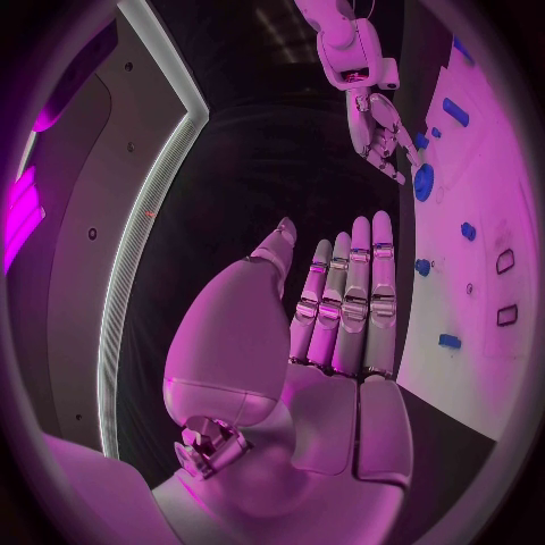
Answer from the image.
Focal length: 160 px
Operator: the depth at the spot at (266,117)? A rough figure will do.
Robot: about 93 centimetres
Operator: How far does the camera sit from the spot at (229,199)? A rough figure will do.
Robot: about 83 centimetres
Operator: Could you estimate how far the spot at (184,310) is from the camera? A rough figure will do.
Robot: about 75 centimetres
